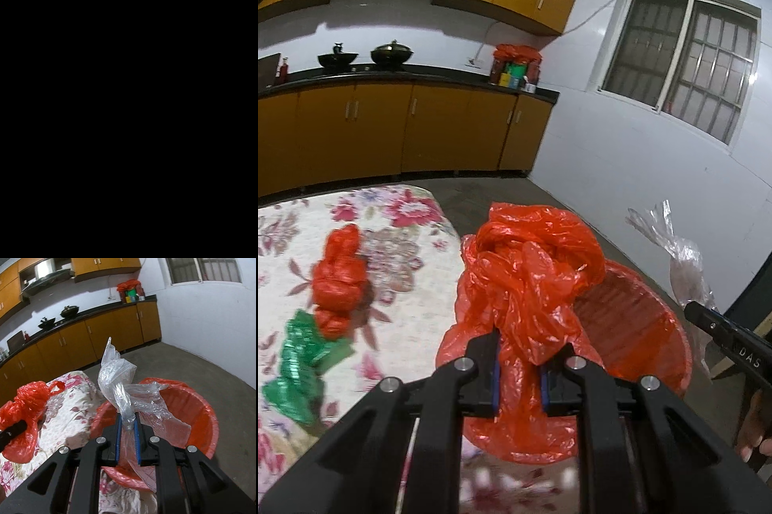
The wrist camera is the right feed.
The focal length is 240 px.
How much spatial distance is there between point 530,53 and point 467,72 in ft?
2.000

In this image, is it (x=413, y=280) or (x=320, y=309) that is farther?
(x=413, y=280)

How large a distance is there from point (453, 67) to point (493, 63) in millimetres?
380

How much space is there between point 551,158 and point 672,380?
1937 mm

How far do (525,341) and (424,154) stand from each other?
1.718 meters

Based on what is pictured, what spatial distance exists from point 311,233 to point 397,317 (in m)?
0.218

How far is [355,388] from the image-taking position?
0.155 metres

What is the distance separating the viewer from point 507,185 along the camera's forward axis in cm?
192.7

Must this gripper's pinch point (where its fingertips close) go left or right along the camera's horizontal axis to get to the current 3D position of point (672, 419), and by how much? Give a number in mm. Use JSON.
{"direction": "right", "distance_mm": 43}

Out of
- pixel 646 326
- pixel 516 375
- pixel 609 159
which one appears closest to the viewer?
pixel 516 375

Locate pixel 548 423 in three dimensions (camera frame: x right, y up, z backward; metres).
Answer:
(0.013, -0.063, -0.077)

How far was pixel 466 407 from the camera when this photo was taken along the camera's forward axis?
6.1 cm

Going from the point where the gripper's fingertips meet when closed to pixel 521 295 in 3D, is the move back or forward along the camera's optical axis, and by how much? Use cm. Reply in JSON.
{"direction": "back", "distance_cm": 4.1}

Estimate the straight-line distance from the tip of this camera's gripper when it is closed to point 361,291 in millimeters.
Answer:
172

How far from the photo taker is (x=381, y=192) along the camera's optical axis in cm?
39.8

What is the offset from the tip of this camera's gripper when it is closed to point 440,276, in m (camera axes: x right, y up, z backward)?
(-0.094, 0.011, -0.158)

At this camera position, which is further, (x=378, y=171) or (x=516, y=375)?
(x=378, y=171)

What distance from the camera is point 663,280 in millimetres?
1334

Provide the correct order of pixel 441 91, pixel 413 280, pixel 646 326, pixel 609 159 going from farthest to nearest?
pixel 609 159 > pixel 441 91 > pixel 646 326 > pixel 413 280

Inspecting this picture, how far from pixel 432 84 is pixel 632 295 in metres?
1.582

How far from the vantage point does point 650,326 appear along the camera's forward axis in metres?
0.386

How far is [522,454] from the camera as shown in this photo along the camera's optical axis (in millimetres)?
73

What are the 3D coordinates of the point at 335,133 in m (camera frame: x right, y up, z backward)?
(-1.087, 0.748, -1.027)

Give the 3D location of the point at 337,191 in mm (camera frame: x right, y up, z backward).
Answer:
(-1214, 446, -1286)

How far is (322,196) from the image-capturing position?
13.36 inches

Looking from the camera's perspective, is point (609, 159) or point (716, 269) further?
point (609, 159)

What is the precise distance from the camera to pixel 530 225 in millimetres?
115
